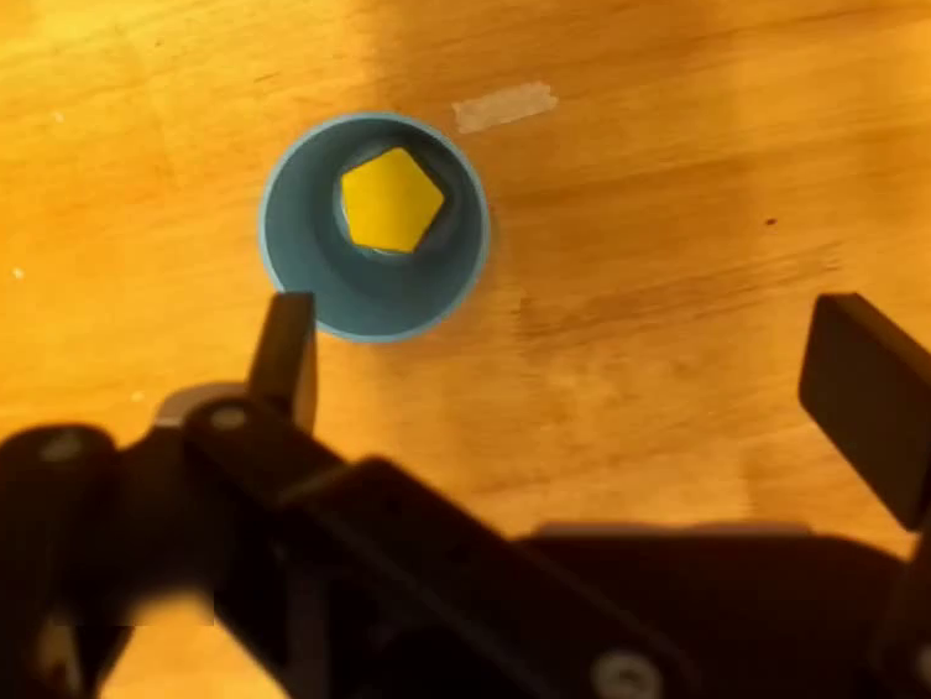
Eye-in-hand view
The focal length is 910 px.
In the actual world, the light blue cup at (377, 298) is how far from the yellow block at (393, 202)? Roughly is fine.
about 5 centimetres
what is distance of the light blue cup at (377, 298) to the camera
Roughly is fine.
about 36 centimetres
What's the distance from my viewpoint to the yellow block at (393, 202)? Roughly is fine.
about 38 centimetres
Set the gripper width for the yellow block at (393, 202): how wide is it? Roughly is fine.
about 4 centimetres
